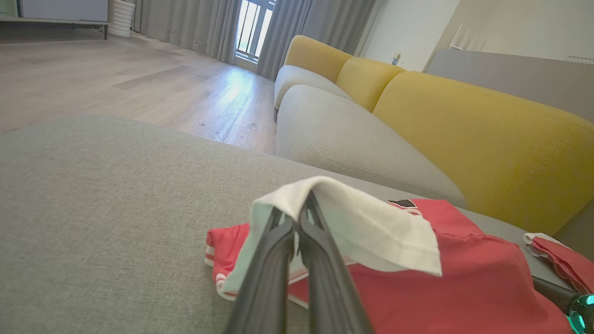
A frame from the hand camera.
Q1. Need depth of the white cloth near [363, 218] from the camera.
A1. 11cm, roughly.

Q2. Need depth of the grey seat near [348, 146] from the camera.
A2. 67cm, roughly.

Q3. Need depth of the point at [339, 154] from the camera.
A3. 62cm, roughly.

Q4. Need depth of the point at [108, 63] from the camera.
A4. 165cm, roughly.

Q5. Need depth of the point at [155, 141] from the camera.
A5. 32cm, roughly.

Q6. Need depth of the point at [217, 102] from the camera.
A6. 174cm, roughly.

